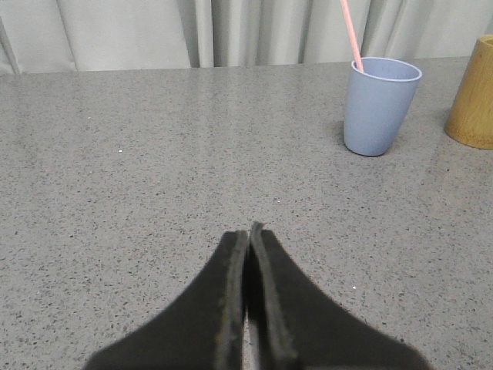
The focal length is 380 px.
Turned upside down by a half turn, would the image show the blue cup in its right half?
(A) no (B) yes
A
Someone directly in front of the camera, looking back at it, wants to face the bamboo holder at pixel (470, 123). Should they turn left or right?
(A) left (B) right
A
